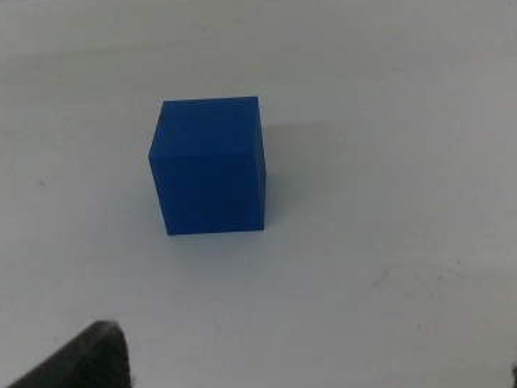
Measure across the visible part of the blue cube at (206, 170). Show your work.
Real size ≈ 6.9 cm
Edges: (203, 100), (210, 232)
Apparent size = √((210 - 203)² + (232 - 100)²) = 132 px
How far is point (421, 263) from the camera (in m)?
0.308
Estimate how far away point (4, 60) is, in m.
0.512
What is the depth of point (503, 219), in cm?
32.8
